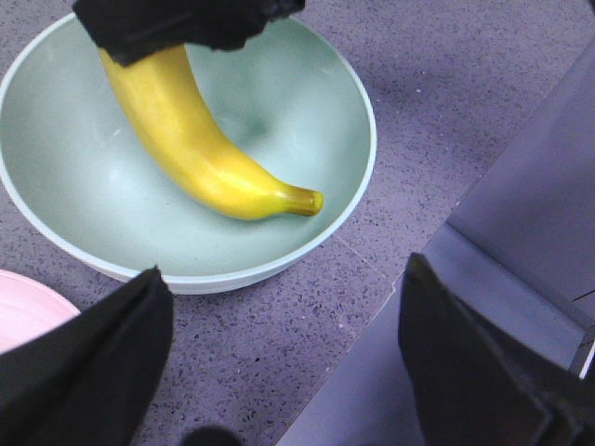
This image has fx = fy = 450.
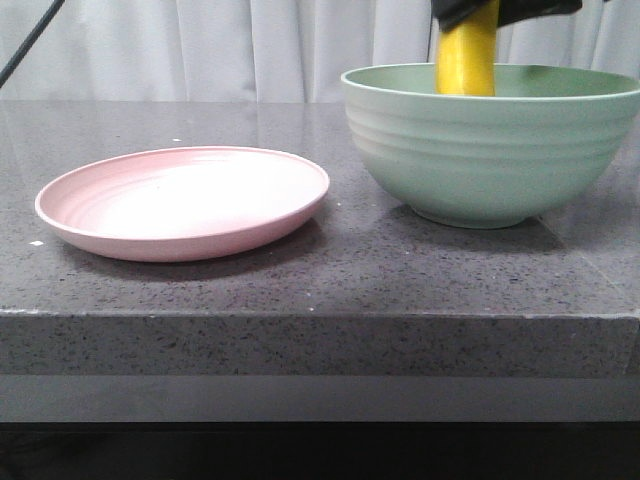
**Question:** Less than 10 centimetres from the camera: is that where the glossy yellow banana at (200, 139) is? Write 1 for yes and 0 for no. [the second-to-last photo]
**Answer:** 0

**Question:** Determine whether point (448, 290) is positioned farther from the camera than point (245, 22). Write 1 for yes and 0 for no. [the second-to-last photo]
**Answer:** 0

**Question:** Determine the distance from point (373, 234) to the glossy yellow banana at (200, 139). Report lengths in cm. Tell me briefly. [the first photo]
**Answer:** 14.6 centimetres or so.

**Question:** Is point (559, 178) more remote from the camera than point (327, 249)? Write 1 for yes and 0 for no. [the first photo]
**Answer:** 1

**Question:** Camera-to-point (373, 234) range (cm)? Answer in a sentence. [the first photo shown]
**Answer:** Point (373, 234) sits about 33.5 centimetres away.

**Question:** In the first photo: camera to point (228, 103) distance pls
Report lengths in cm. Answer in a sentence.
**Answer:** It's 34.2 centimetres away.

